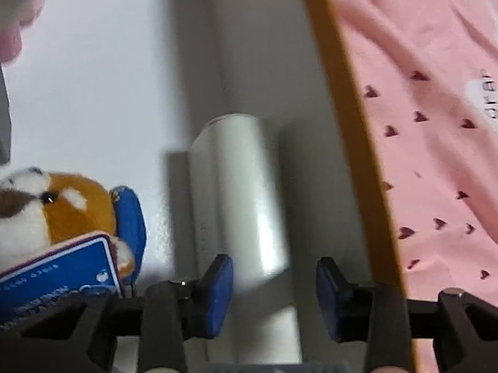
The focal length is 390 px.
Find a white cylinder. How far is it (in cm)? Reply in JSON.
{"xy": [236, 198], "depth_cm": 17.8}
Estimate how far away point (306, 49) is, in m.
0.169
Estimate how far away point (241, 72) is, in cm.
22.3
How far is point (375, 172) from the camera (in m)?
0.145
